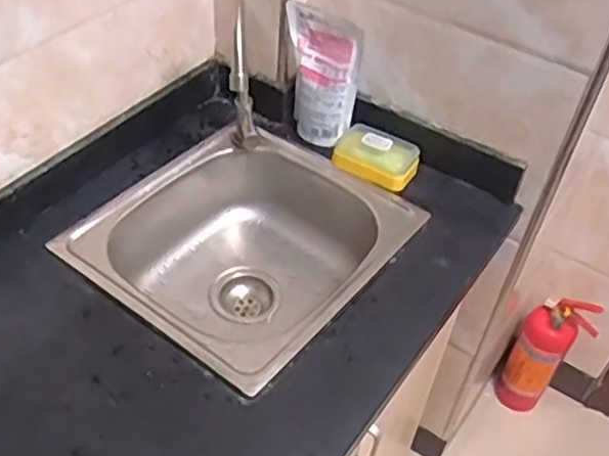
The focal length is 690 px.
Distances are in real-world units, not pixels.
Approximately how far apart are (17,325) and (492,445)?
1243 millimetres

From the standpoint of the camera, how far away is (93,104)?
980 mm

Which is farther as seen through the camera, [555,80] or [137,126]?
[137,126]

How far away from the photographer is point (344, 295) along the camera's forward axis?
88.3 centimetres

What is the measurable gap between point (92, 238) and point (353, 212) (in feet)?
1.31

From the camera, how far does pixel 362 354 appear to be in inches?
33.00

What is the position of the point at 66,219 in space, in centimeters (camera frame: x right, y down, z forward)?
(-34.0, -1.2, 97.3)

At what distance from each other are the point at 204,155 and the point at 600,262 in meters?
0.92

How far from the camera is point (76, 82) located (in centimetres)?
93.8

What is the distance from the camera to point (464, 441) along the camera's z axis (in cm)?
165.0

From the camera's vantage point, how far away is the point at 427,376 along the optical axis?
1.43m

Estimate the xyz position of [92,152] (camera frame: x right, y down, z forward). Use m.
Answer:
(-0.317, -0.112, 1.027)

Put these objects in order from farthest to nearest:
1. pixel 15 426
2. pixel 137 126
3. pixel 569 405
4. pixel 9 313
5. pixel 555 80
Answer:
pixel 569 405 > pixel 137 126 > pixel 555 80 > pixel 9 313 > pixel 15 426

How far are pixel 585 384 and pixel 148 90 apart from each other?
1.31 metres

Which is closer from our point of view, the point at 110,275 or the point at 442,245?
the point at 110,275

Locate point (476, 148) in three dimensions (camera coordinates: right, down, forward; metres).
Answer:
(0.258, -0.119, 1.048)

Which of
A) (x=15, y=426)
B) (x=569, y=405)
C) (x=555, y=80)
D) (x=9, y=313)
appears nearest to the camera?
(x=15, y=426)

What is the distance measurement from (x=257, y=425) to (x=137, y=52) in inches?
22.70

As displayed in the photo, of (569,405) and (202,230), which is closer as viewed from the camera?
(202,230)

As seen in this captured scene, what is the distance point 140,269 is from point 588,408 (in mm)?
1253

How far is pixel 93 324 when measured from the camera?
0.82 m

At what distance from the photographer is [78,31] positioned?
90.5 centimetres

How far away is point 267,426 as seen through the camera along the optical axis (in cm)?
75.0
